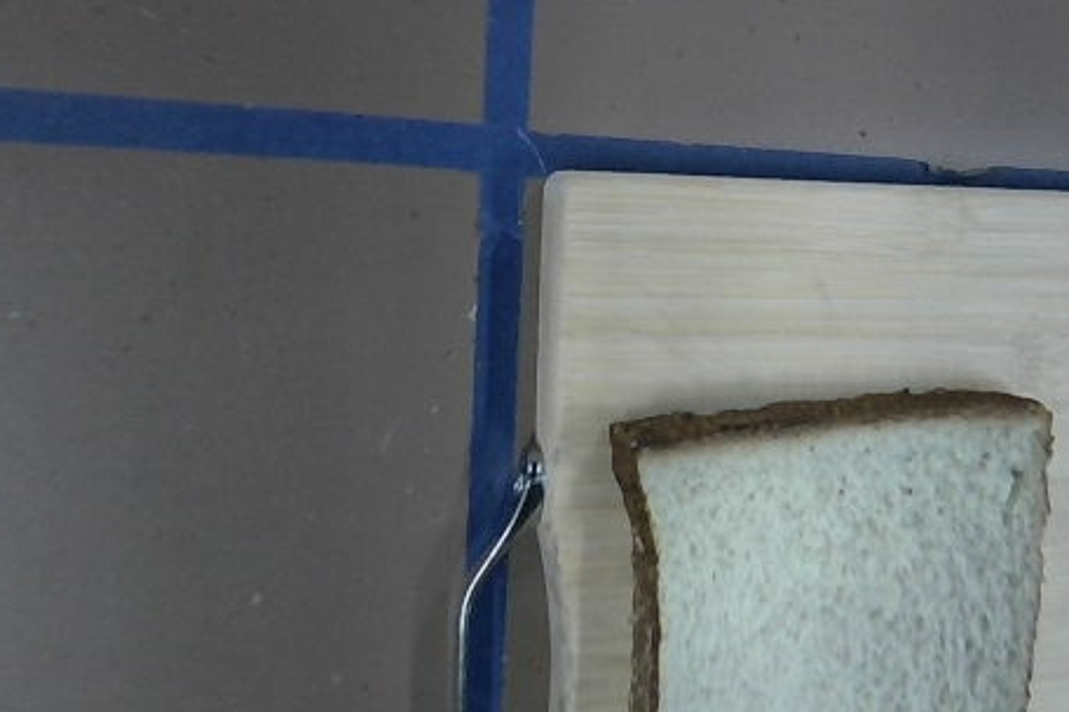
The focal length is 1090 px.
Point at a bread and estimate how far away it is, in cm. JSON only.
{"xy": [840, 551], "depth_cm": 25.2}
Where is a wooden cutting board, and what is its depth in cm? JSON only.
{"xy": [695, 293], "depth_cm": 24.2}
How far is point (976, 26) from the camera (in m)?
0.27
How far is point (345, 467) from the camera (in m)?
0.24
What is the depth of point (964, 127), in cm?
27.2
